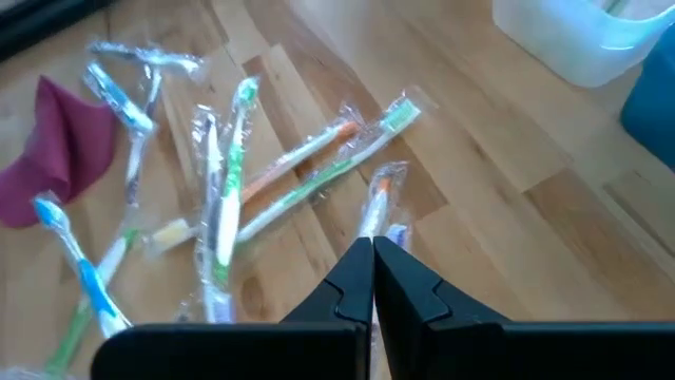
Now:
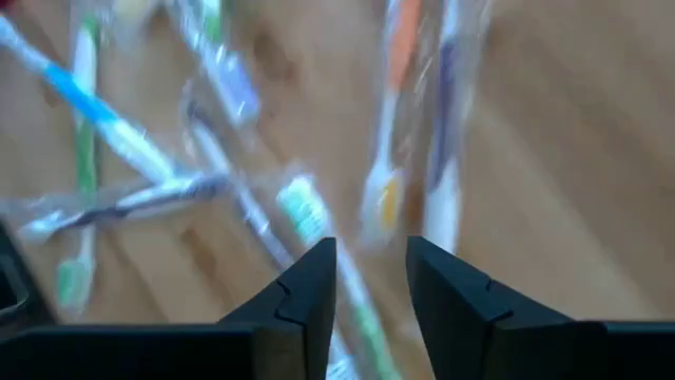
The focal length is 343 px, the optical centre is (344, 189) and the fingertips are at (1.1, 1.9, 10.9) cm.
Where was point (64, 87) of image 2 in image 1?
[86, 276]
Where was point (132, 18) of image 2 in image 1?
[164, 245]
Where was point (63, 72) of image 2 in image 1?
[91, 266]
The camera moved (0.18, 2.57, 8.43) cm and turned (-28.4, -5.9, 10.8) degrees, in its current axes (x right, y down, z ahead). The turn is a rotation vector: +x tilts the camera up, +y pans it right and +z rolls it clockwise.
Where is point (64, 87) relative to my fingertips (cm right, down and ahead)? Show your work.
In image 1: (86, 276)
Lens distortion: small
Without the rotation = (86, 276) rotated by (28.4, 5.9, -10.8) degrees = (147, 143)
Disparity in x = 147 - 64 = 83 px
Pixels from centre = 147 - 344 = -197 px
Depth = (focal length * move right - pixels from centre * move ahead) / disparity = (343 * 0.18 - (-197) * 8.43) / 83 = (61.74 - (-1660.71)) / 83 = 1722.45 / 83 = 20.8 cm
Right of the camera: about -17.2 cm
Down from the camera: about -6.3 cm
Offset = (right, down, depth) - fingertips = (-17.2, -6.3, 20.8) - (1.1, 1.9, 10.9) = (-18.3, -8.2, 9.9) cm
Would the fingertips close on that exact spot? no
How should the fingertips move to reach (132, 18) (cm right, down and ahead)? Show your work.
In image 1: (164, 245)
Lens distortion: small
Without the rotation = (164, 245) rotated by (28.4, 5.9, -10.8) degrees = (201, 102)
Disparity in y = 102 - 18 = 84 px
Pixels from centre = 102 - 189 = -87 px
Depth = (focal length * move down - pixels from centre * move ahead) / disparity = (343 * 2.57 - (-87) * 8.43) / 84 = (881.51 - (-733.41)) / 84 = 1614.92 / 84 = 19.2 cm
Right of the camera: about -12.0 cm
Down from the camera: about -9.6 cm
Offset = (right, down, depth) - fingertips = (-12.0, -9.6, 19.2) - (1.1, 1.9, 10.9) = (-13.1, -11.5, 8.3) cm
Would the fingertips close on that exact spot? no
